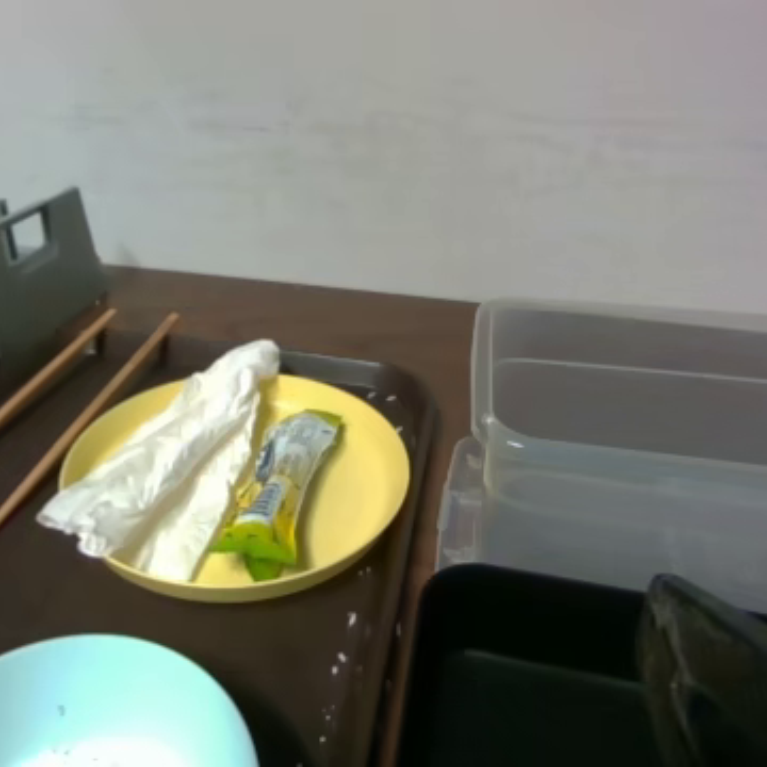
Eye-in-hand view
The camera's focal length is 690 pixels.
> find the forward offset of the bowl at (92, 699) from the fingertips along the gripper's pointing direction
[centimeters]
10.1 cm
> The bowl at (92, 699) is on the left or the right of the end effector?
left
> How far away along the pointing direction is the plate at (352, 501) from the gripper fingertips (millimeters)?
230 mm
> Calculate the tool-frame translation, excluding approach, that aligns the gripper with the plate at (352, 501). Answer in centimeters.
right 3.2 cm and down 13.6 cm
